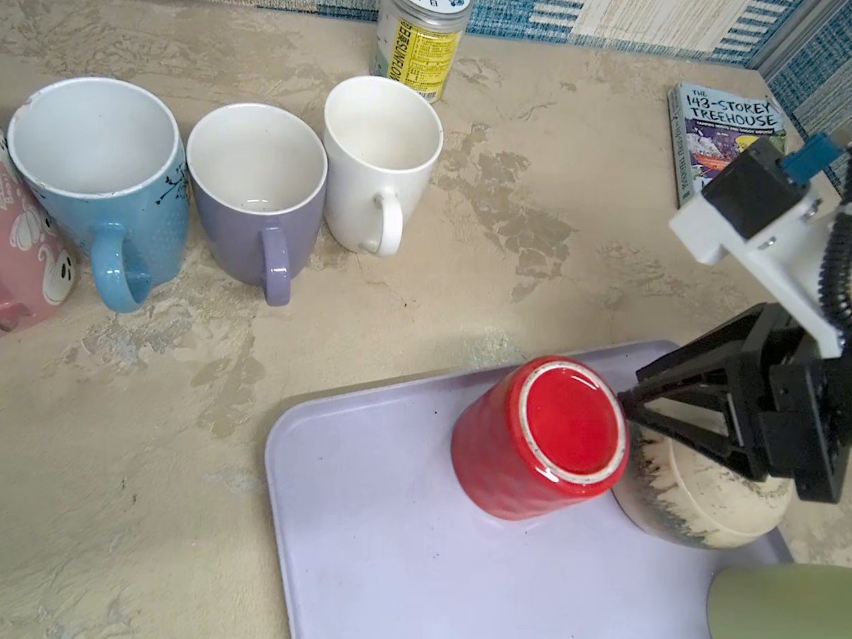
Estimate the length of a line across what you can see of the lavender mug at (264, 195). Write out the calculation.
Real size: about 13.3 cm
Edges: (246, 103), (285, 304)
Size in pixels = sqrt((285 - 246)^2 + (304 - 103)^2) = 205 px
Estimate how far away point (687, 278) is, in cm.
47.7
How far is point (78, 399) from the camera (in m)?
0.294
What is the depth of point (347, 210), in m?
0.339
